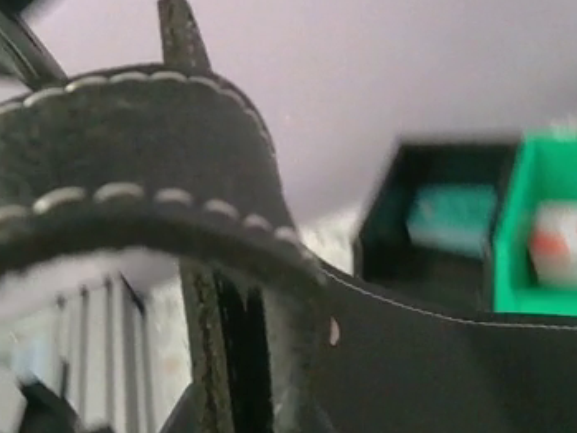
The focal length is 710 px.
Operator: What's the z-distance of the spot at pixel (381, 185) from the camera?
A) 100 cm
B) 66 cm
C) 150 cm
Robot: B)
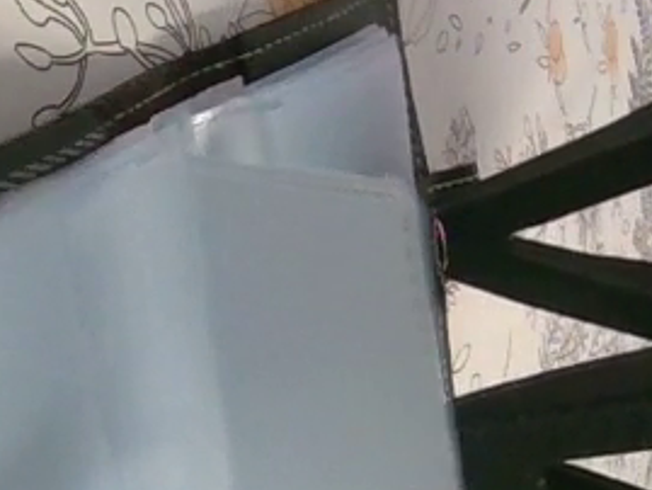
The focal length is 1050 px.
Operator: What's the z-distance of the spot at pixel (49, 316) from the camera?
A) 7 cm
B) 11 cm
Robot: B)
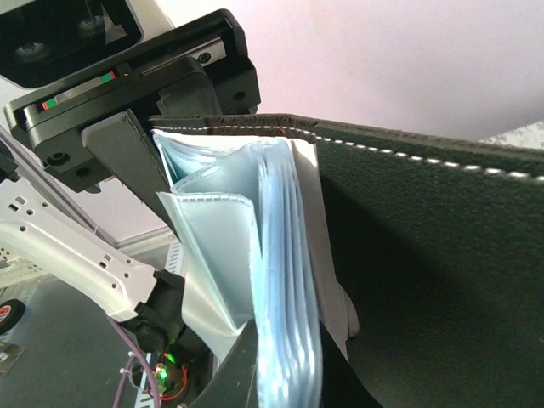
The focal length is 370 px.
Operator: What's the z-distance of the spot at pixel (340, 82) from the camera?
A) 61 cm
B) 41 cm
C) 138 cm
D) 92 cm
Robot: A)
